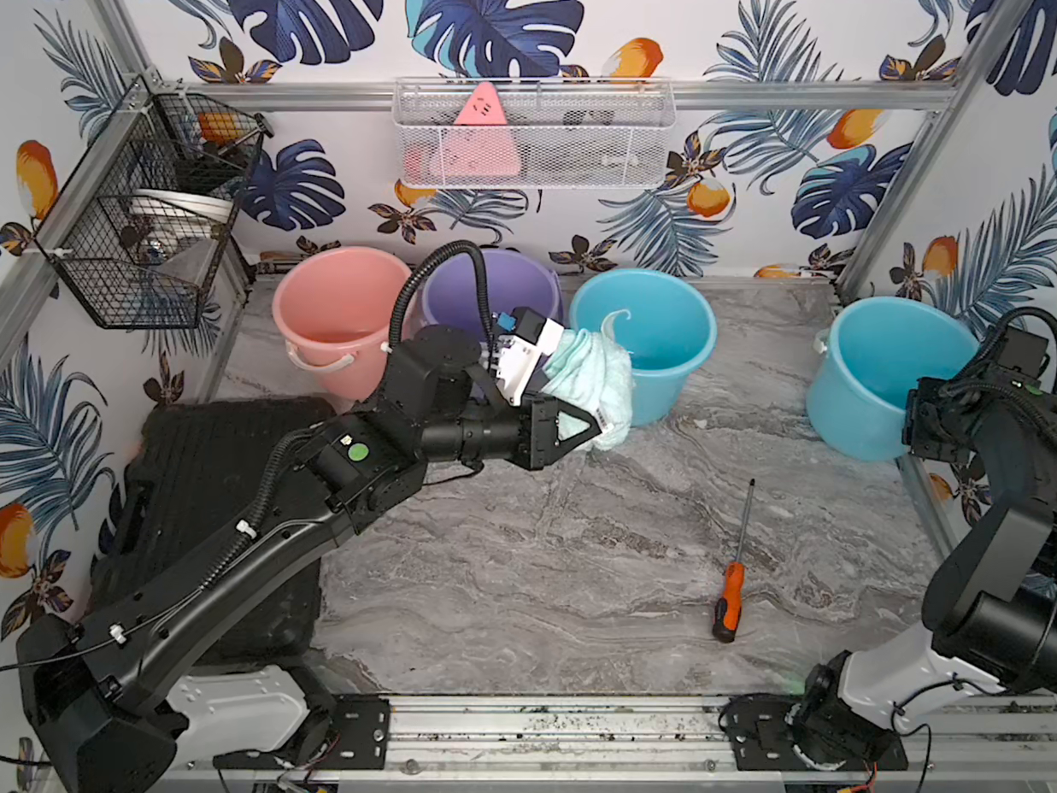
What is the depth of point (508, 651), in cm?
82.4
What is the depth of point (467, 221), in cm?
117.8
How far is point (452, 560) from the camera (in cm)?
90.1
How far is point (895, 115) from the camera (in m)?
1.002
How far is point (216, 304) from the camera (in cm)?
120.7
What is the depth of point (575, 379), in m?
0.620
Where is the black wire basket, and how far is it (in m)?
(139, 237), 0.848 m
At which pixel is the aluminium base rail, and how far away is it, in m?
(420, 734), 0.772 m
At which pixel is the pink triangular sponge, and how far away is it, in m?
(478, 143), 0.924 m
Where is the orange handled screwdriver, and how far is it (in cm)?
(725, 623), 81.8 cm
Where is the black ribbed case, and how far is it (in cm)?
(191, 470), 89.6 cm
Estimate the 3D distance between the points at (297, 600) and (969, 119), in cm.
117.1
